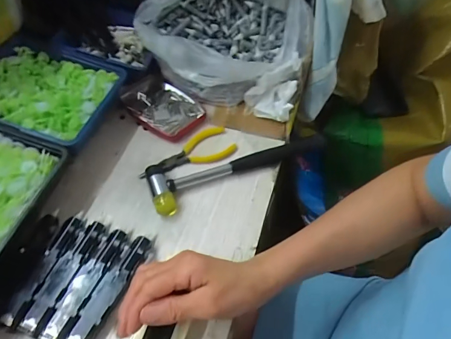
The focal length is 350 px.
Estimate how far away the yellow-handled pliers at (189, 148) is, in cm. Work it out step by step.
Edge pixels: (140, 174), (224, 132)
Actual size across the view ~ 12.4 cm
Size in pixels = sqrt((224 - 140)**2 + (174 - 132)**2) = 94 px
Depth = focal length * actual size / size in pixels = 350 * 12.4 / 94 = 46.2 cm
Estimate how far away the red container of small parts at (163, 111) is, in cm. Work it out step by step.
Edge pixels: (131, 85), (193, 129)
Actual size across the view ~ 11.0 cm
Size in pixels = sqrt((193 - 131)**2 + (129 - 85)**2) = 76 px
Depth = focal length * actual size / size in pixels = 350 * 11.0 / 76 = 50.7 cm
